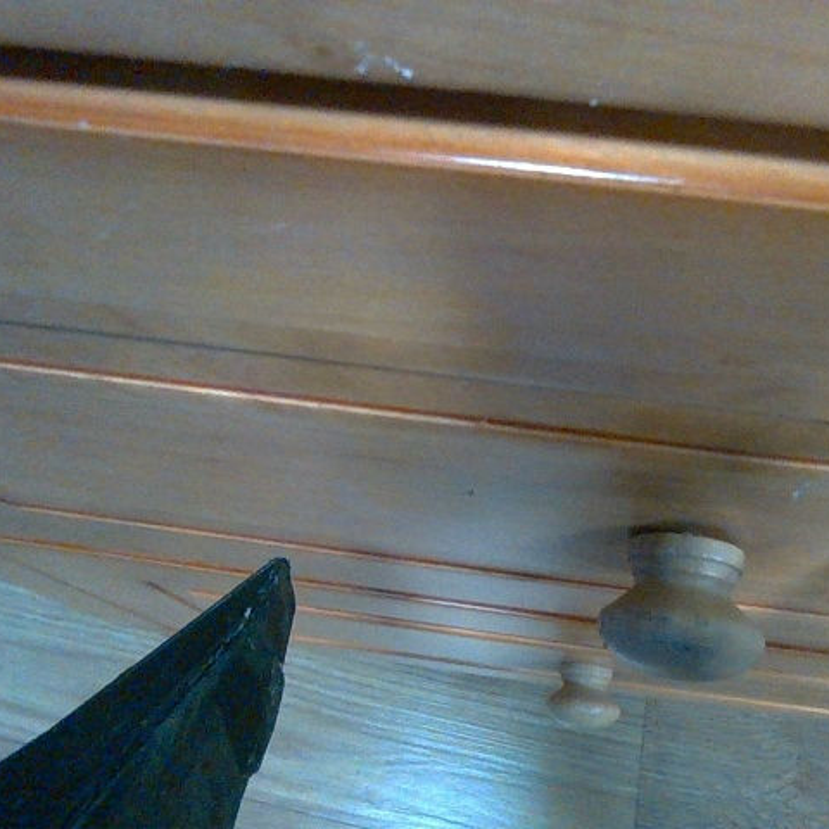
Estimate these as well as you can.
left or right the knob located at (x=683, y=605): right
